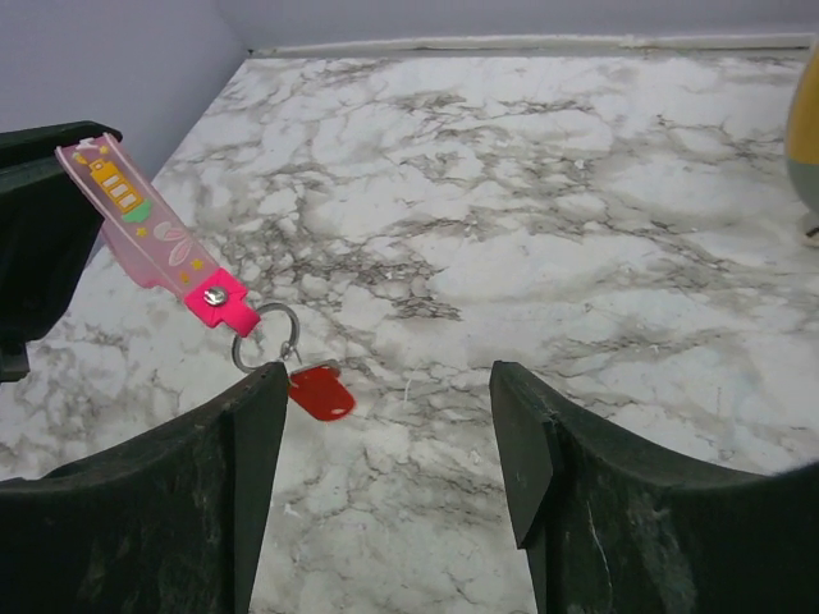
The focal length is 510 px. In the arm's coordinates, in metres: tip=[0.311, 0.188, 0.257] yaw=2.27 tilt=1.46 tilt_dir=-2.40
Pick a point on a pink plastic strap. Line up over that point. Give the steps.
Pink plastic strap: at (149, 239)
Going straight down, the gripper lands at: (526, 516)
Offset right in the picture ~ -0.074 m
Offset up in the picture ~ 0.047 m
Picture right, in the arm's axes = (cos(yaw), sin(yaw)) = (cos(2.27), sin(2.27)) = (-0.644, 0.765)
Picture up, in the arm's axes = (-sin(yaw), cos(yaw)) = (-0.765, -0.644)
Move = offset right * picture right + offset up * picture up = -0.074 * (-0.644, 0.765) + 0.047 * (-0.765, -0.644) = (0.012, -0.087) m
New position = tip + move = (0.311, 0.188) + (0.012, -0.087) = (0.323, 0.101) m
Distance to move = sqrt(0.012**2 + (-0.087)**2) = 0.088 m
Lined up to begin with (within 0.02 m)? 0.088 >= 0.02, so no
